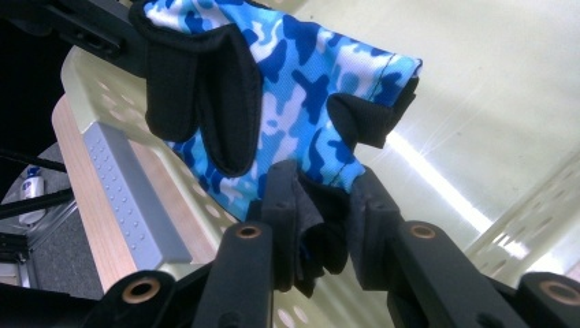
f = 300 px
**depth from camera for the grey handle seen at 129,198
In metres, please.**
It's about 0.107 m away.

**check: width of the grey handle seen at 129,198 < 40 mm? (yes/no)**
yes

